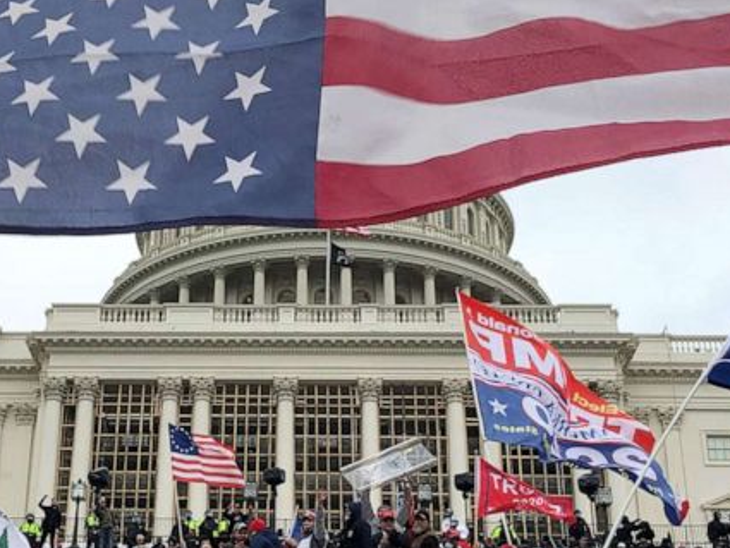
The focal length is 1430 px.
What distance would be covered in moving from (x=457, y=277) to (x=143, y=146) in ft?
229

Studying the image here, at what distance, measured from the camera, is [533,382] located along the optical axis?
19514 mm

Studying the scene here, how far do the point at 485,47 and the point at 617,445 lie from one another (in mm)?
13678

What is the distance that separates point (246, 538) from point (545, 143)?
17269mm

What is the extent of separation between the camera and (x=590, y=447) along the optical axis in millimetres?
19460

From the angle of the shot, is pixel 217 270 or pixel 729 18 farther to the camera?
pixel 217 270

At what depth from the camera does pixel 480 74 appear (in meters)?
6.65

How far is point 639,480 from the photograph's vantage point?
7.85 metres

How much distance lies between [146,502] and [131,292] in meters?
24.4

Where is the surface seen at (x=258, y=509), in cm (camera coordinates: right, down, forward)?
(-398, 879, 5292)

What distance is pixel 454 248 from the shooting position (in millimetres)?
76235

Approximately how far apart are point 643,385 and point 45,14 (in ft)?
182

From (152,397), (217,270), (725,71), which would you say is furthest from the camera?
(217,270)

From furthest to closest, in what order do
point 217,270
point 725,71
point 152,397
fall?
1. point 217,270
2. point 152,397
3. point 725,71

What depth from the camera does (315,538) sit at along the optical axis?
20019 millimetres

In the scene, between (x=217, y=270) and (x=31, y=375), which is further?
(x=217, y=270)

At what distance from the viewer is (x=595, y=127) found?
638 centimetres

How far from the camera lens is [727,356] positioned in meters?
8.25

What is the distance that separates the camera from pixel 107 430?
2231 inches

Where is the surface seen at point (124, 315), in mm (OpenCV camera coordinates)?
(-10130, 1734, 59688)

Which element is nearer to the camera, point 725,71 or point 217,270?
point 725,71

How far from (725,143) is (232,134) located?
7.06ft

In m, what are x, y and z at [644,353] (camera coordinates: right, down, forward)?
(11.84, 3.40, 61.73)
